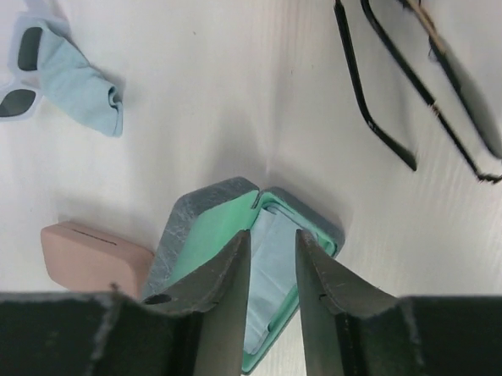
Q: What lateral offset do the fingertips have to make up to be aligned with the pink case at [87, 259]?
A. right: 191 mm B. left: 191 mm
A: B
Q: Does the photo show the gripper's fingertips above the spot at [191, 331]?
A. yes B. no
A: A
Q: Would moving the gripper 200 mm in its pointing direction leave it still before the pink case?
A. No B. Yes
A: A
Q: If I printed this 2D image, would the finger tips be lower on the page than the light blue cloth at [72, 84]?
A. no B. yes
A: B
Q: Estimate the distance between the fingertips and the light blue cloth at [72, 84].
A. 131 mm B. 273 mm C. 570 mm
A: B
